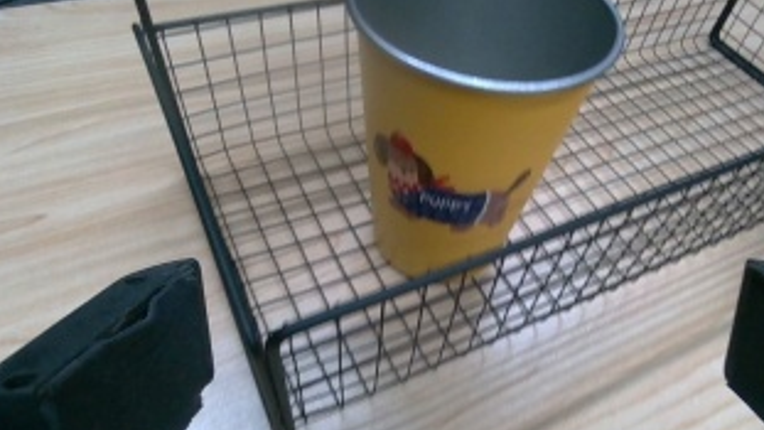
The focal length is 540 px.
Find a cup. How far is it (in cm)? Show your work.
Pixel: (460, 146)
Edges: (365, 118), (587, 92)
Size in pixels = sqrt((587 - 365)^2 + (118 - 92)^2) = 224 px
Physical size ≈ 6.9 cm
Depth = focal length * physical size / size in pixels = 540 * 6.9 / 224 = 16.6 cm
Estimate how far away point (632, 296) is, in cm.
24.3
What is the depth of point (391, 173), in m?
0.185
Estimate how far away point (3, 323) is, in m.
0.205
